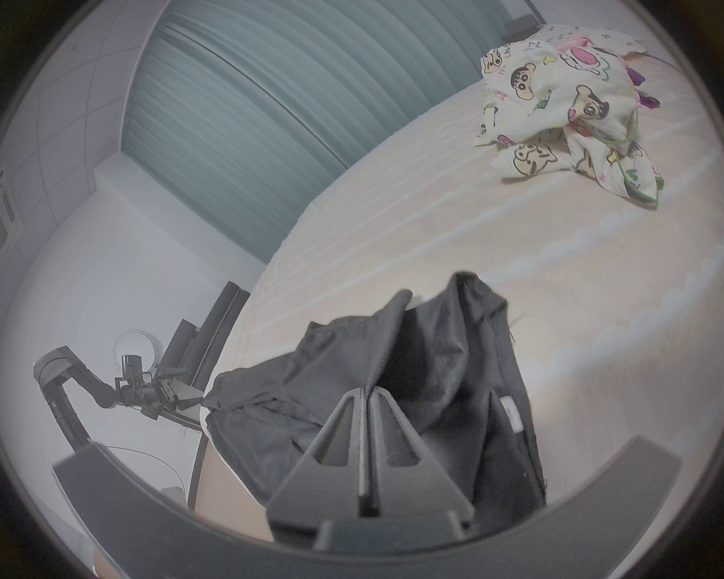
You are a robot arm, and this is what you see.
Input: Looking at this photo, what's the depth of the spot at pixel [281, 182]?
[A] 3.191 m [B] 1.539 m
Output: [B]
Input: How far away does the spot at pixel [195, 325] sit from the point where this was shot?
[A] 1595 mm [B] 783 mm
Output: [A]
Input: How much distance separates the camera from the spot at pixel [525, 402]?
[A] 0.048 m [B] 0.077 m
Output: [B]
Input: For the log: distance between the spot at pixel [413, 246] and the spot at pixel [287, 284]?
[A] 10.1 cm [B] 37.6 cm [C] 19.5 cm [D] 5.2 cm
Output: [B]
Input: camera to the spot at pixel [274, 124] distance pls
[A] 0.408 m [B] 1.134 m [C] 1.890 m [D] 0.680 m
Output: [B]
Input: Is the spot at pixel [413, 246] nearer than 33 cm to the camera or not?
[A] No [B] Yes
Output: [B]
